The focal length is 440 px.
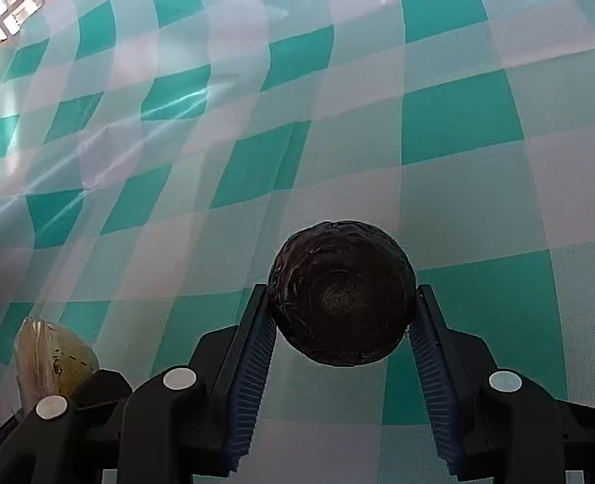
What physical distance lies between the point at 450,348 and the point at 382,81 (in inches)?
7.55

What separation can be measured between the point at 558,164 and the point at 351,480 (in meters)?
0.138

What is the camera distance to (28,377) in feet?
0.485

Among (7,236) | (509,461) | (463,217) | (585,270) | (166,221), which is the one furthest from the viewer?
(7,236)

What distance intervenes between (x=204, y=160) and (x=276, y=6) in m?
0.154

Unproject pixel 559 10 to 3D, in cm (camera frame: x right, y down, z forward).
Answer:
(15.3, -13.4, 19.5)

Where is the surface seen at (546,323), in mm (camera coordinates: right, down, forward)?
(76, 28, 118)

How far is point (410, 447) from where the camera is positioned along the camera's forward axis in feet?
0.389

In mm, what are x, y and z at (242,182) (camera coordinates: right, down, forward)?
(-32, -34, 247)

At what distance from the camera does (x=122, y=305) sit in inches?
9.26

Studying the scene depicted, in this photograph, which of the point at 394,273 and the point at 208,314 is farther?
the point at 208,314

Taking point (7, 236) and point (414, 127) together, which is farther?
point (7, 236)

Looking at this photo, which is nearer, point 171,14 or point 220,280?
point 220,280

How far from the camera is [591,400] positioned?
0.318 ft

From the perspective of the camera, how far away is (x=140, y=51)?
0.378m

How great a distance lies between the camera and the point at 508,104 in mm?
178

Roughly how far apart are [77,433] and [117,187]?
29.7 centimetres

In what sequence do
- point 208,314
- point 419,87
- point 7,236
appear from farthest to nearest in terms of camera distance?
point 7,236 → point 419,87 → point 208,314

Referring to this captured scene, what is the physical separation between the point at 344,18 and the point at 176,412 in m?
0.314

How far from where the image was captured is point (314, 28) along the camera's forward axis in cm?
31.6

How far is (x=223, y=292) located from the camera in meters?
0.200

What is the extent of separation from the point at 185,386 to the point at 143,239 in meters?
0.203

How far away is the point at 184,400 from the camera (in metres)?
0.077
